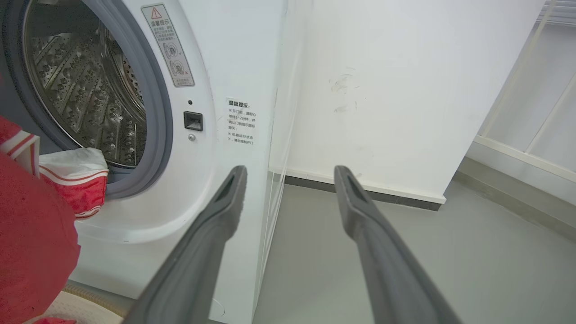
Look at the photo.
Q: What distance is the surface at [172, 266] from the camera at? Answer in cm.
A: Roughly 6.2 centimetres.
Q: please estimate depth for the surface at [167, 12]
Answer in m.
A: Roughly 0.218 metres.
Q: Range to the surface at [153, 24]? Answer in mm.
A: Roughly 226 millimetres.
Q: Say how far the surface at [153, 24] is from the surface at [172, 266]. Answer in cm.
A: Roughly 26.0 centimetres.
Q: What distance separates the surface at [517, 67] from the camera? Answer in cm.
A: Roughly 103.5 centimetres.
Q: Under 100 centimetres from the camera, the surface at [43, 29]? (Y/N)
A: Y.
